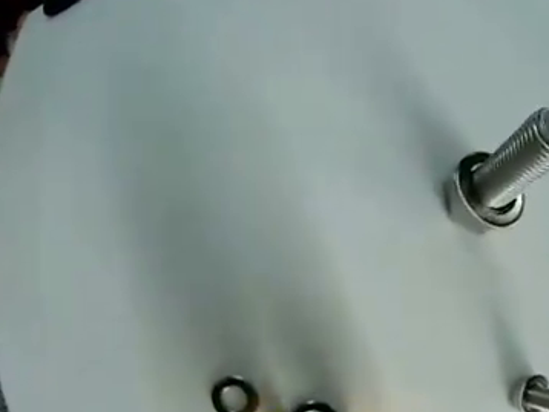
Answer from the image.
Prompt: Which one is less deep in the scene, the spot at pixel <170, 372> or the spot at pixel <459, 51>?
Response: the spot at pixel <170, 372>

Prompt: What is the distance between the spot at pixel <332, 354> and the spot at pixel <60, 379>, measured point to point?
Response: around 5.4 inches

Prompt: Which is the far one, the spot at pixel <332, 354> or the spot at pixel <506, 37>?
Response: the spot at pixel <506, 37>

